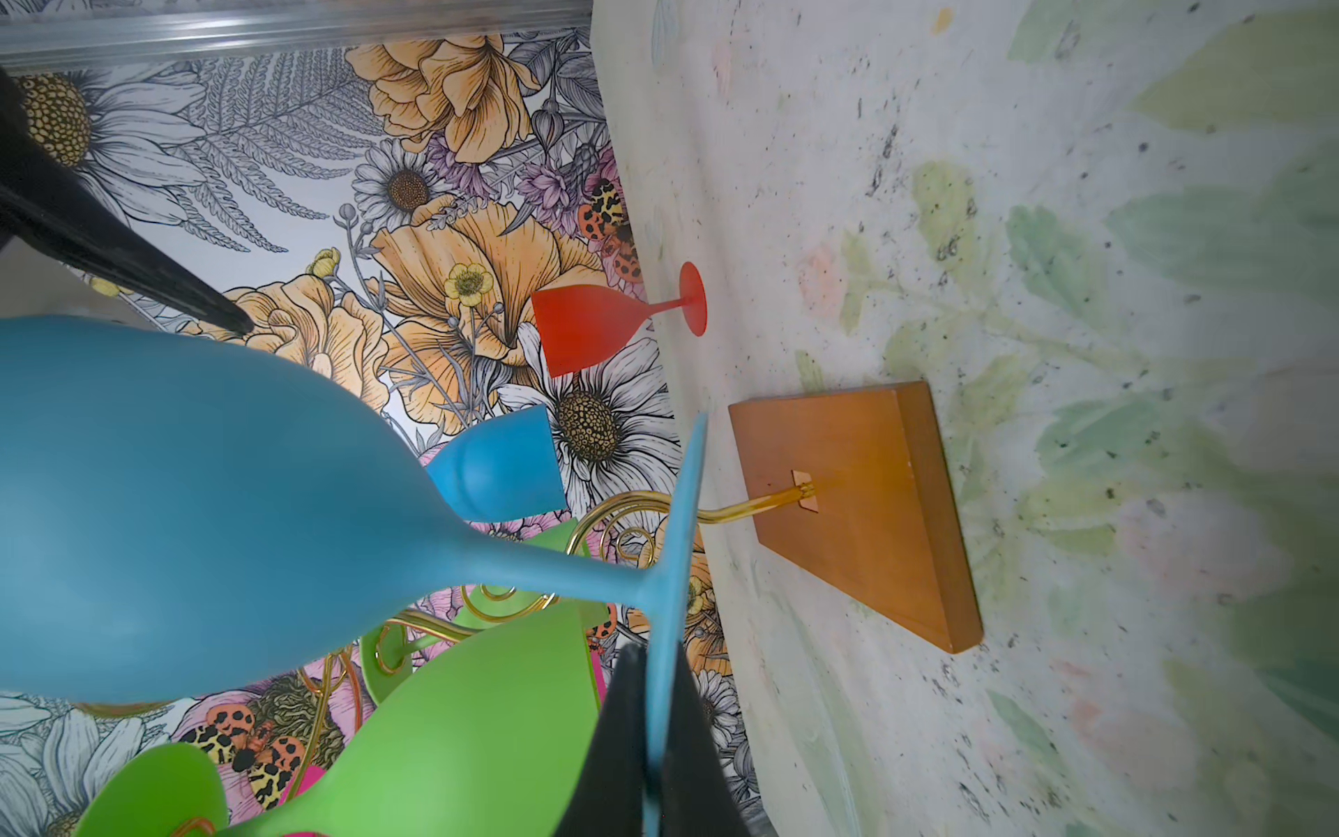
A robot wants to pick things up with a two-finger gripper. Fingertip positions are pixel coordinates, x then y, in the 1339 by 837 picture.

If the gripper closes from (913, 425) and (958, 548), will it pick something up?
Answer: No

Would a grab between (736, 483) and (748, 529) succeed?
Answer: Yes

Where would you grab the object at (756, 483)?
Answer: [[741, 483], [752, 532]]

